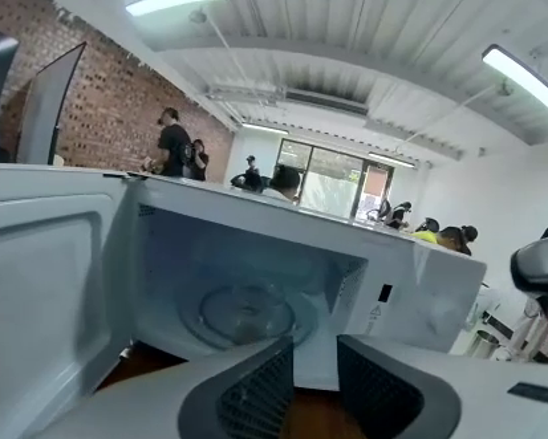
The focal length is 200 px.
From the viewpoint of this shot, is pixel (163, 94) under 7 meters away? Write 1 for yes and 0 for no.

1

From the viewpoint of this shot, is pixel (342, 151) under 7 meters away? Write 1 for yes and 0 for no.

1

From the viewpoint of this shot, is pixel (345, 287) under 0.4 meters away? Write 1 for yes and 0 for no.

1

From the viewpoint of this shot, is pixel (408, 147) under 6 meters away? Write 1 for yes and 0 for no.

1

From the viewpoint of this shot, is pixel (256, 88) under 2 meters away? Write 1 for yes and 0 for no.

0

